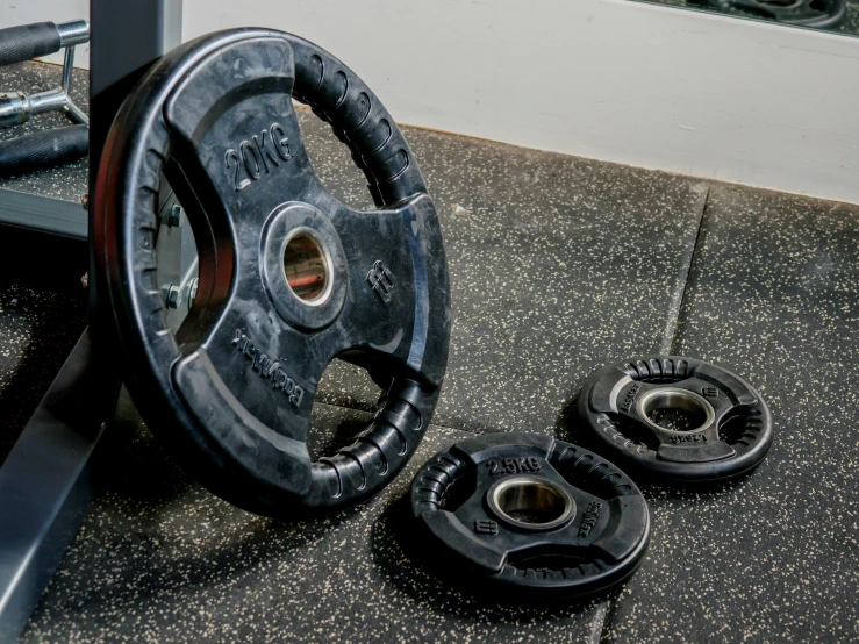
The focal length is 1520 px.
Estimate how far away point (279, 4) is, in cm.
154.9
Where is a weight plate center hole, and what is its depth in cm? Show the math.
Position in the image: (531, 503)
Endpoints: (489, 496), (574, 510)
Apparent size = sqrt((574 - 489)^2 + (510 - 496)^2) = 86 px
Physical size ≈ 6.2 cm
Depth = focal length * physical size / apparent size = 1520 * 6.2 / 86 = 109.6 cm
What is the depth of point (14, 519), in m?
1.012
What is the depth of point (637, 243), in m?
1.437
